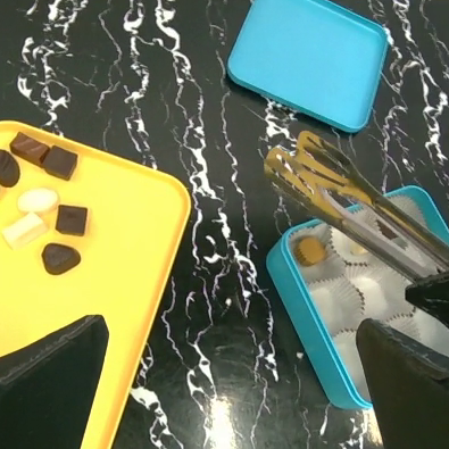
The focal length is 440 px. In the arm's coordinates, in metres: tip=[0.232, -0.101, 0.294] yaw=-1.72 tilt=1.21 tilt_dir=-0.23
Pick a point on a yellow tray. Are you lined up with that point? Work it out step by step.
Yellow tray: pixel (134, 259)
Where the gripper would land if lowered straight down: (165, 390)
Error right in the image ≈ -0.039 m
Error up in the image ≈ 0.125 m
Image right, in the arm's axes = (cos(yaw), sin(yaw)) = (cos(-1.72), sin(-1.72)) = (-0.149, -0.989)
Image up, in the arm's axes = (-sin(yaw), cos(yaw)) = (0.989, -0.149)
Move = error right × image right + error up × image up = -0.039 × (-0.149, -0.989) + 0.125 × (0.989, -0.149) = (0.129, 0.020) m
Target = tip + move = (0.232, -0.101) + (0.129, 0.020) = (0.361, -0.081) m
Length of the move = √(0.129² + 0.020²) = 0.131 m
Lined up (within 0.02 m)? 0.131 ≥ 0.02, so no
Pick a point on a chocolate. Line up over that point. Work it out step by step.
Chocolate: pixel (32, 207)
Where the gripper would land if lowered straight down: (165, 390)
Error right in the image ≈ -0.139 m
Error up in the image ≈ 0.166 m
Image right, in the arm's axes = (cos(yaw), sin(yaw)) = (cos(-1.72), sin(-1.72)) = (-0.149, -0.989)
Image up, in the arm's axes = (-sin(yaw), cos(yaw)) = (0.989, -0.149)
Move = error right × image right + error up × image up = -0.139 × (-0.149, -0.989) + 0.166 × (0.989, -0.149) = (0.185, 0.113) m
Target = tip + move = (0.232, -0.101) + (0.185, 0.113) = (0.417, 0.012) m
Length of the move = √(0.185² + 0.113²) = 0.217 m
Already lined up (within 0.02 m)? 0.217 ≥ 0.02, so no
